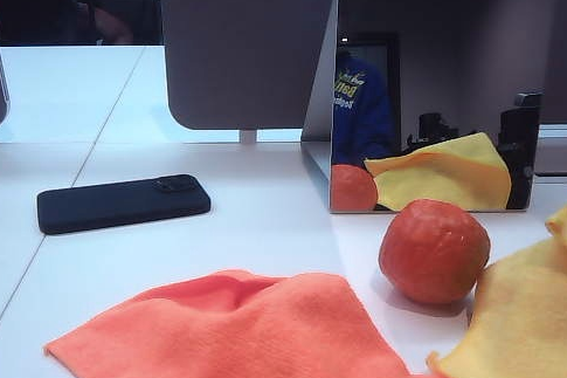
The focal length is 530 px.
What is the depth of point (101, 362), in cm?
32.5
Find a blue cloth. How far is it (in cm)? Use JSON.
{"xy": [362, 123], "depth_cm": 49.9}
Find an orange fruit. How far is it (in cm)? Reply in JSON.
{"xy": [435, 246], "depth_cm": 34.8}
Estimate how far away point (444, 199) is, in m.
0.518
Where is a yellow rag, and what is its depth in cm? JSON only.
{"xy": [462, 172], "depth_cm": 51.2}
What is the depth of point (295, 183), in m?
0.580
